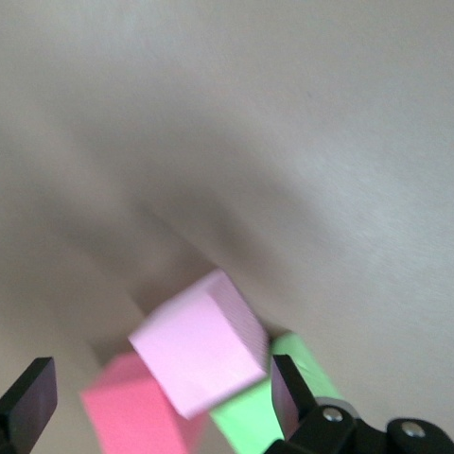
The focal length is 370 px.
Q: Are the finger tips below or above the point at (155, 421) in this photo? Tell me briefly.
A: In the photo, the finger tips are above the point at (155, 421).
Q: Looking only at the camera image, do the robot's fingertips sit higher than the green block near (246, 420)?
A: Yes.
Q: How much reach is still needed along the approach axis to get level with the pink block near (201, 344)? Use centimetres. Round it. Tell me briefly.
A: Approximately 5 cm.
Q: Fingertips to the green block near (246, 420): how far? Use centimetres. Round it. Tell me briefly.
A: Estimated at 9 cm.
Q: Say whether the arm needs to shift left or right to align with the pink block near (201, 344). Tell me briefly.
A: Right, that's it.
